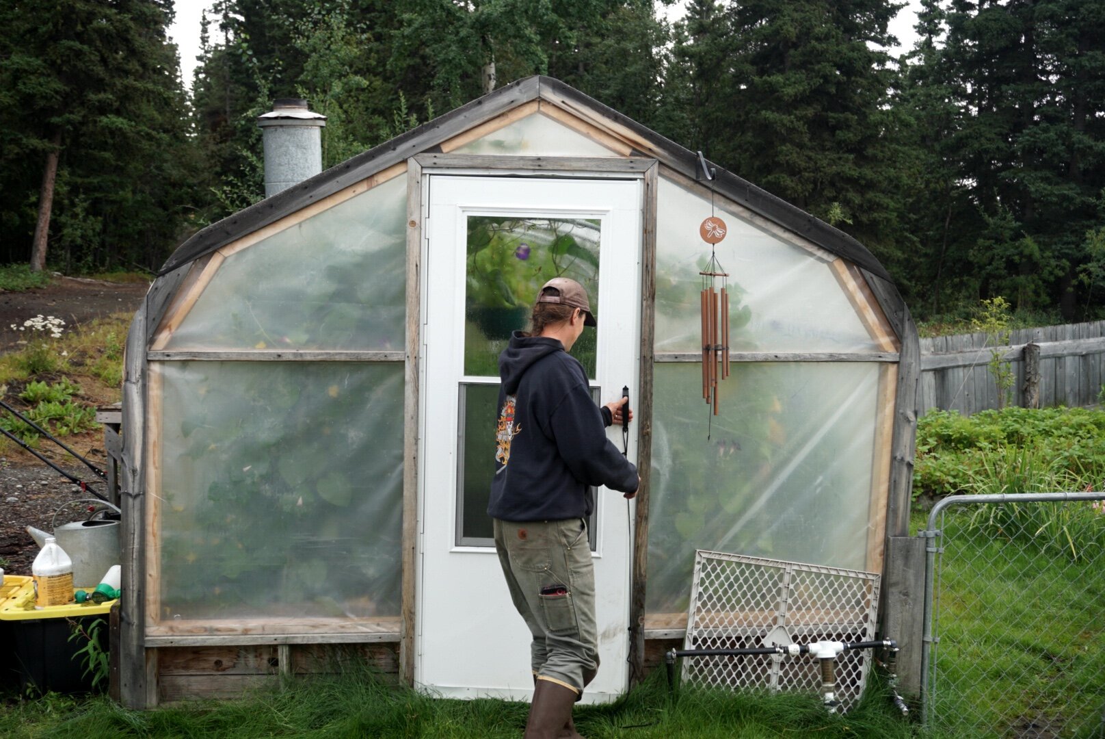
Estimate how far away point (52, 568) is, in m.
4.633
